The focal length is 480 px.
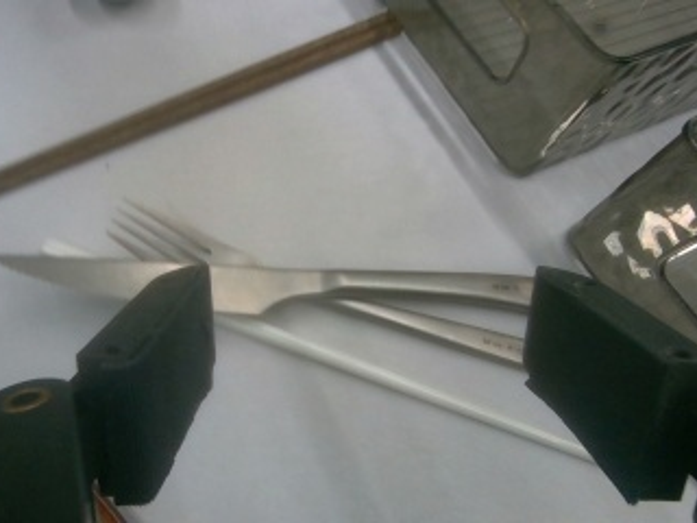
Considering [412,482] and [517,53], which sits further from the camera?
[517,53]

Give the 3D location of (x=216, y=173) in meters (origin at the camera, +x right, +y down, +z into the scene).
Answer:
(-0.062, -0.041, 0.218)

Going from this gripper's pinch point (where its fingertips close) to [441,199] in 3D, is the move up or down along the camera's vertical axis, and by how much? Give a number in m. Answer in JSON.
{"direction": "up", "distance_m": 0.037}

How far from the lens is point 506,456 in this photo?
0.186m

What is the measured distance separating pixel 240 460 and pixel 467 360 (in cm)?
9.8

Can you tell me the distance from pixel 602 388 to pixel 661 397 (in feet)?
0.038

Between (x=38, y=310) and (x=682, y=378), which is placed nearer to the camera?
(x=682, y=378)

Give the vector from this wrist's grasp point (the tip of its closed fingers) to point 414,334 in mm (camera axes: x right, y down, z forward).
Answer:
(24, 24, 87)

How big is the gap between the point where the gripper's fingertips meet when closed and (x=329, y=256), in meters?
0.098

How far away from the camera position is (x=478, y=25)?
22.4cm

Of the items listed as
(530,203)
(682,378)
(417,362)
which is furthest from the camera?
(530,203)

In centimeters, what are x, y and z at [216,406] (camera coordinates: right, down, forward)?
(-5.0, 5.5, 17.6)

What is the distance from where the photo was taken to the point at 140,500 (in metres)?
0.069

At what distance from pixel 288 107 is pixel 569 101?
5.10 inches

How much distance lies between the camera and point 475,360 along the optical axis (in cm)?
20.0

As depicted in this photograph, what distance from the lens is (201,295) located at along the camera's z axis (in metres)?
0.091

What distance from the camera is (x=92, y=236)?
19.5 centimetres

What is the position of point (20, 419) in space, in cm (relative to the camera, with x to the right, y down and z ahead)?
(-4.1, 2.0, 5.7)

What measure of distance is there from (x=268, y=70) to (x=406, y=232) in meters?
0.112

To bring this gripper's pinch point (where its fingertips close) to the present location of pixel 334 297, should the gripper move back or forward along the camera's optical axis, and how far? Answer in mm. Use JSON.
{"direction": "forward", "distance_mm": 81}

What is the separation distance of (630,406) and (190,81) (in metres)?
0.236

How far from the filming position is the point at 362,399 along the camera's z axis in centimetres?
18.6

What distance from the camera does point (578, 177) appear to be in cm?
25.3

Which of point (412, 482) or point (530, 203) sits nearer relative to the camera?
point (412, 482)

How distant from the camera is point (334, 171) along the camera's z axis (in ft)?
0.753

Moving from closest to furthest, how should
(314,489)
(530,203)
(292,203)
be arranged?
(314,489), (292,203), (530,203)
